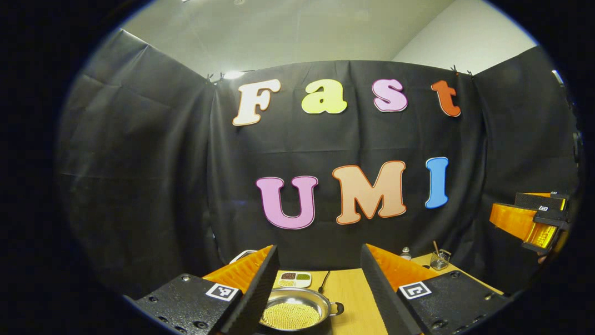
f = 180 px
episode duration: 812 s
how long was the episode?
812 s
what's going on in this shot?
A fisheye view of two gripper fingers over a table with a metal pan of yellow food, in front of a black cloth backdrop with colourful letters.
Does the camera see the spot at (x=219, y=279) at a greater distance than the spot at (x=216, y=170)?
no
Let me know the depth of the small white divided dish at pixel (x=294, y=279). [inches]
28.5 inches
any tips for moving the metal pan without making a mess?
Grip it by the side handle and keep it level so the yellow contents don't spill.
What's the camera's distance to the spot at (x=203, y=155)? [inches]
36.8 inches
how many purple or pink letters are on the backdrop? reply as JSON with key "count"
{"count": 2}
